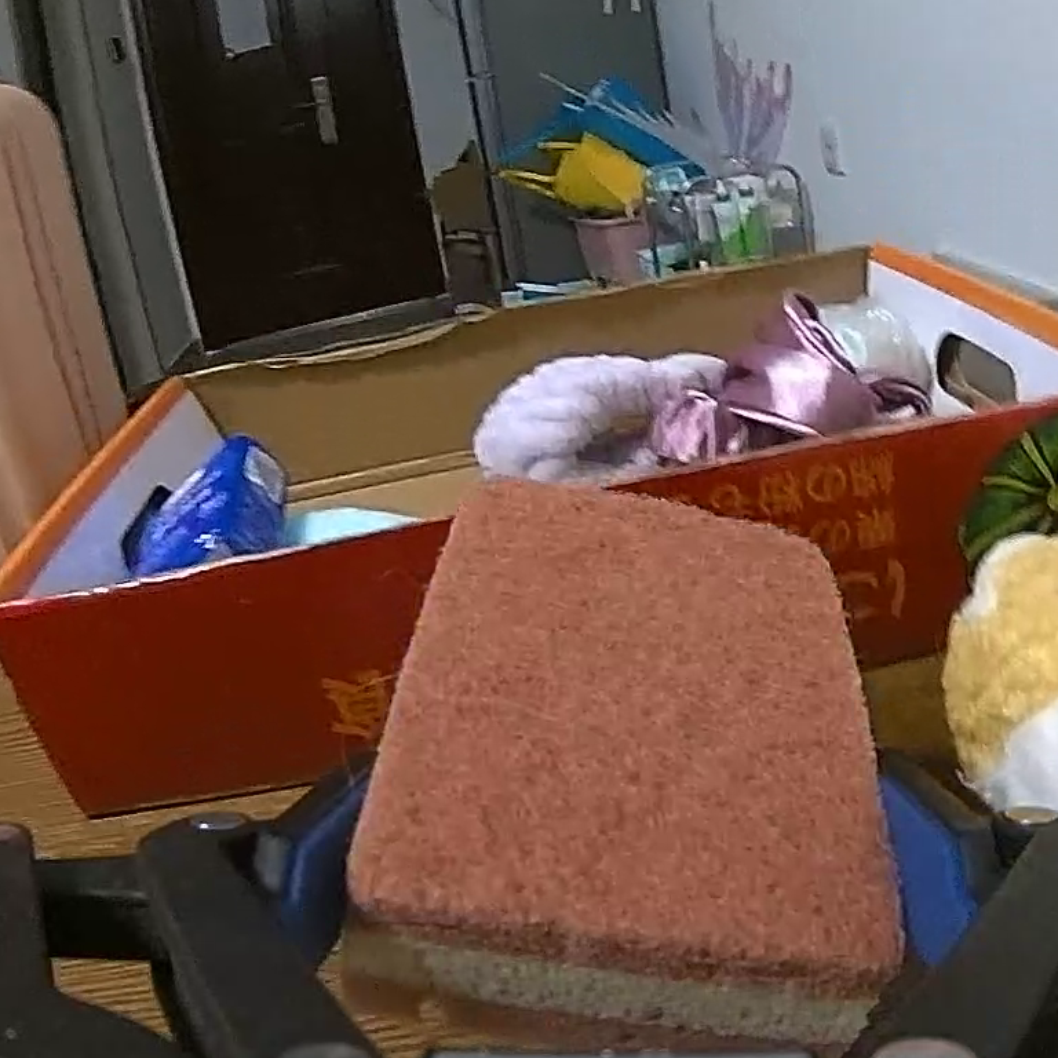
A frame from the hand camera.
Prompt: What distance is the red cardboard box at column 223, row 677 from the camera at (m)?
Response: approx. 0.245 m

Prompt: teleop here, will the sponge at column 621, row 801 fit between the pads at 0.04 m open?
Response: no

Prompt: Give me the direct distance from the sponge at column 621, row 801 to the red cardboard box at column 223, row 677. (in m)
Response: approx. 0.157 m

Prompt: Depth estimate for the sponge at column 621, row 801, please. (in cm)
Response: approx. 12.4 cm

